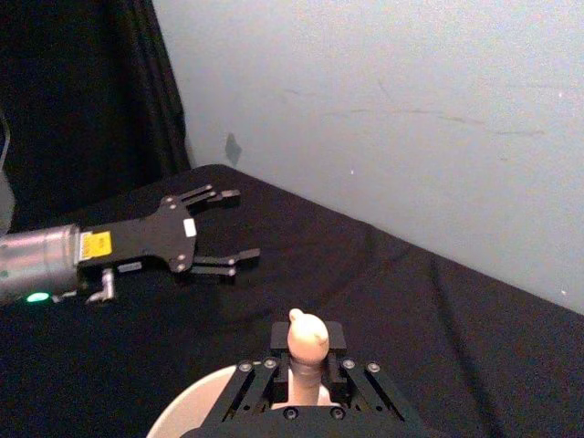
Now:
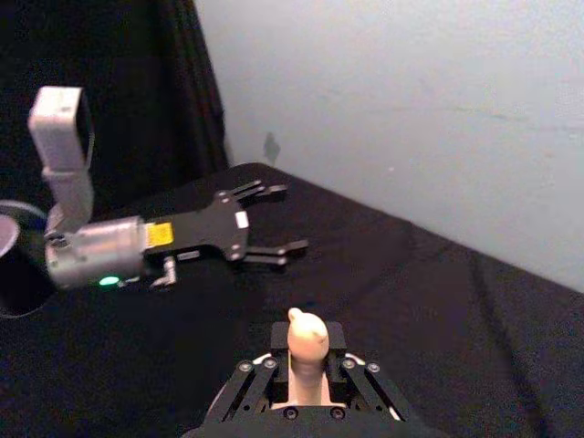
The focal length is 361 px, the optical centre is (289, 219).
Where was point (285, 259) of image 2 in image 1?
[235, 270]
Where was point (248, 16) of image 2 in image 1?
[206, 14]
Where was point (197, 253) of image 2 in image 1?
[139, 264]
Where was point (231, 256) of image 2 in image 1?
[176, 268]
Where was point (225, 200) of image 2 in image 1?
[173, 206]
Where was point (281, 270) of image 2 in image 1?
[232, 281]
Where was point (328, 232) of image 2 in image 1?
[288, 237]
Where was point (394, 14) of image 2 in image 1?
[351, 13]
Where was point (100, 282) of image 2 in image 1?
[28, 299]
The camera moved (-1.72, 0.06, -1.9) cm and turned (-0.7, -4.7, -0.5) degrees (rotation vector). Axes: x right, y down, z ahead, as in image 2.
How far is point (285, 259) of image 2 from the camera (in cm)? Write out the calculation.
Same point in image 1: (235, 270)
Lens distortion: small
Corrected for the turn = (235, 270) rotated by (0.7, 4.7, 0.5) degrees = (265, 265)
Disparity in x = 265 - 285 = -20 px
Pixels from centre = 265 - 289 = -24 px
Depth = (focal length · move right - pixels from centre · move ahead) / disparity = (361 · (-1.72) - (-24) · (-1.9)) / (-20) = (-620.92 - 45.6) / (-20) = -666.52 / (-20) = 33.3 cm
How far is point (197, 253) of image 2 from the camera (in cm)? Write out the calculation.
Same point in image 1: (139, 264)
Lens distortion: small
Corrected for the turn = (139, 264) rotated by (0.7, 4.7, 0.5) degrees = (172, 257)
Disparity in x = 172 - 197 = -25 px
Pixels from centre = 172 - 289 = -117 px
Depth = (focal length · move right - pixels from centre · move ahead) / disparity = (361 · (-1.72) - (-117) · (-1.9)) / (-25) = (-620.92 - 222.3) / (-25) = -843.22 / (-25) = 33.7 cm
